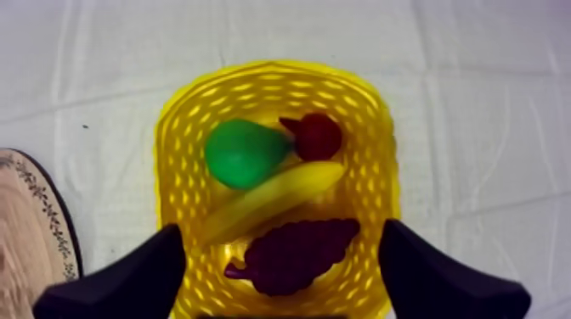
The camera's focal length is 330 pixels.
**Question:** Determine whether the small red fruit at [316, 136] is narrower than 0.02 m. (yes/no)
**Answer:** no

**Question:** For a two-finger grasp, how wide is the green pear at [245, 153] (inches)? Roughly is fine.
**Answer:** about 3 in

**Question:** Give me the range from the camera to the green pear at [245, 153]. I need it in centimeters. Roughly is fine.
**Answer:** about 28 cm

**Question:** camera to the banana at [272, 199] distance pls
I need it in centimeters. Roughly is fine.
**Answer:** about 30 cm

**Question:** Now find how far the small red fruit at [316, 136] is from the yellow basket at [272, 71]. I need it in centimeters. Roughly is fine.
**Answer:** about 8 cm

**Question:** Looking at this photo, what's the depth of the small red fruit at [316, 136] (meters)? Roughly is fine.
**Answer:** about 0.30 m

